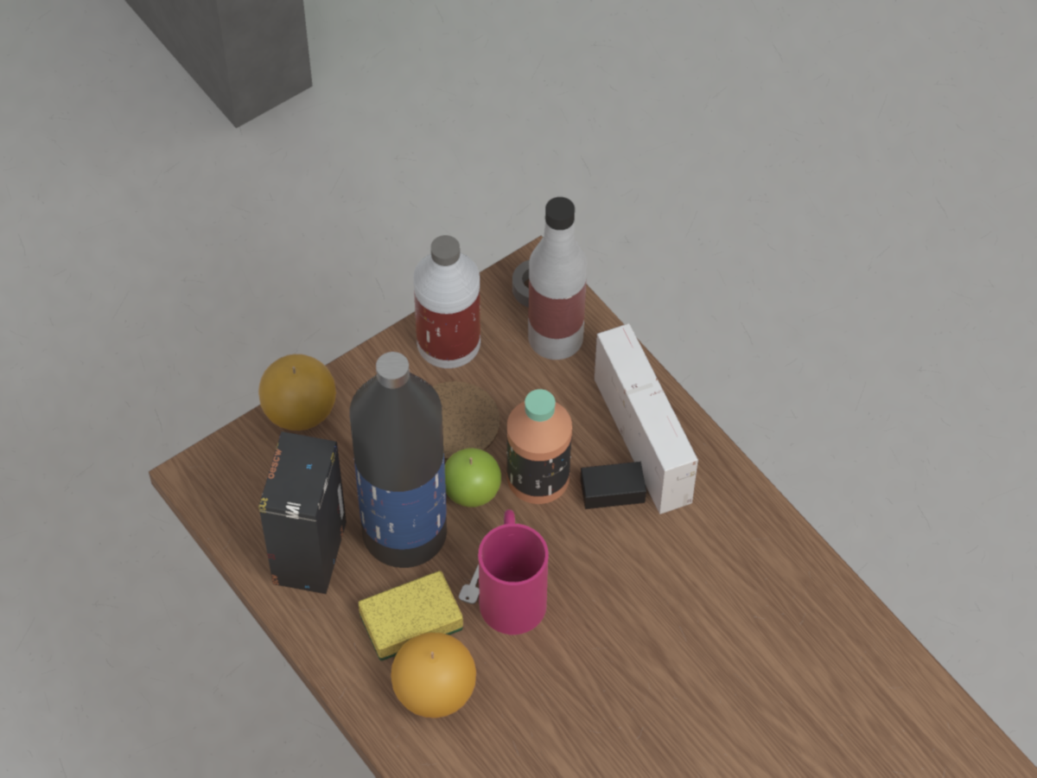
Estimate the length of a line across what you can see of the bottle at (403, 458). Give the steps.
Real span ≈ 8.6 cm
Opposite edges: (355, 461), (444, 457)
Span in pixels = √((444 − 355)² + (461 − 457)²) = 89 px
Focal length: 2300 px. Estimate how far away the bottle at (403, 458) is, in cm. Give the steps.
Distance = focal length × real span / span in pixels = 2300 × 8.6 / 89 = 222.2 cm
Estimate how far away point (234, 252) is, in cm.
351.0
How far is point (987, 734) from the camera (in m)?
2.257
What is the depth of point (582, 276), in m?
2.383
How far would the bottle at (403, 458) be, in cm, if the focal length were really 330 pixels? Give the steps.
Distance = focal length × real span / span in pixels = 330 × 8.6 / 89 = 31.9 cm
